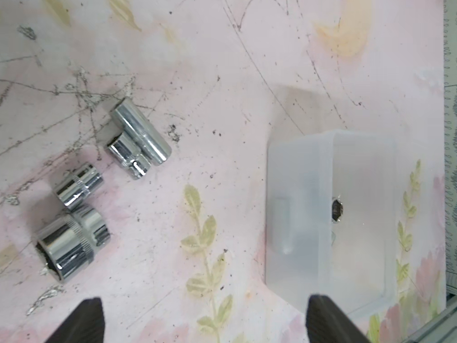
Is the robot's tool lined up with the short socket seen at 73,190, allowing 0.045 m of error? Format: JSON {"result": false}
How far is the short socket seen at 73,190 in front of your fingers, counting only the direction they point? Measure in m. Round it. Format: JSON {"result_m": 0.08}
